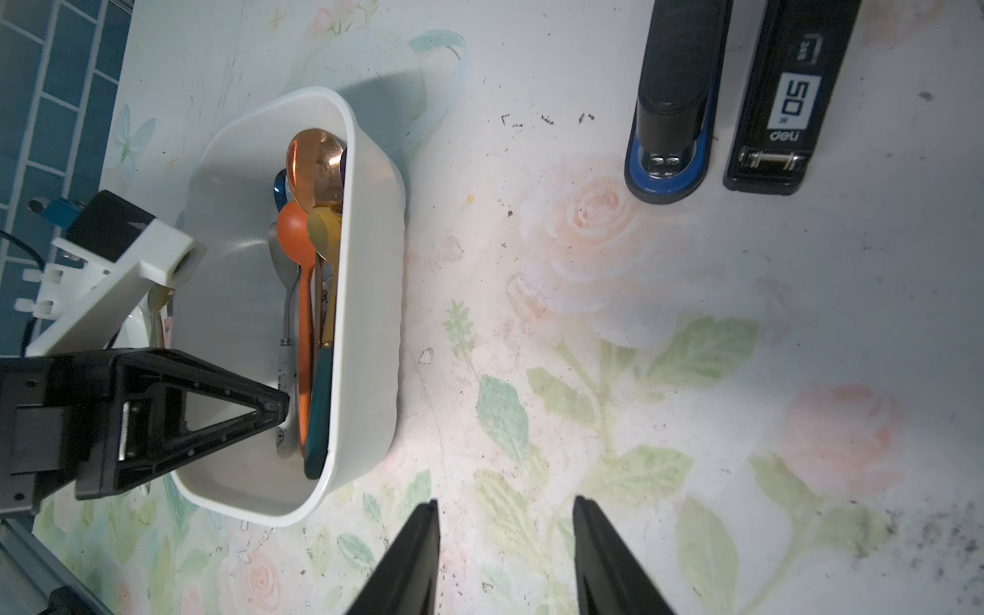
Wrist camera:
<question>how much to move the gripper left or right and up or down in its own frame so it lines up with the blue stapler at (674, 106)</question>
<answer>Right 7.1 centimetres, up 9.6 centimetres</answer>
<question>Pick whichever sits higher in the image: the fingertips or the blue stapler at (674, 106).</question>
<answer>The blue stapler at (674, 106)</answer>
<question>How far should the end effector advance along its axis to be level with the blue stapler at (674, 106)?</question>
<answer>9.7 centimetres</answer>
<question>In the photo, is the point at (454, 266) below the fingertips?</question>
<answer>No</answer>
